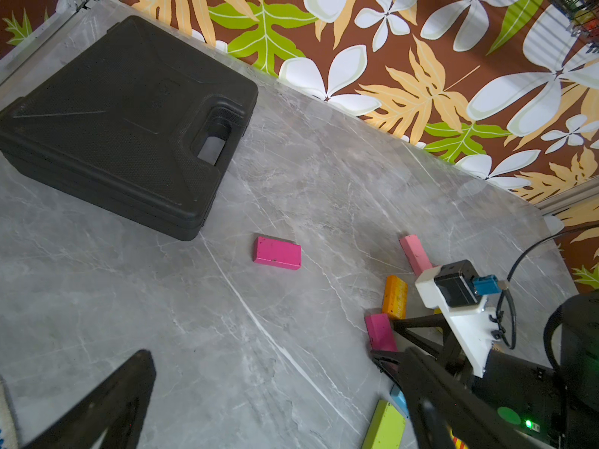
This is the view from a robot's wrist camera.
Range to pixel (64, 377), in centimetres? 19 cm
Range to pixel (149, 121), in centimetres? 25 cm
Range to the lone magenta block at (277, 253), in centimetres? 31 cm
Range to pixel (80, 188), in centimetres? 22 cm
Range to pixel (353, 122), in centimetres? 54 cm
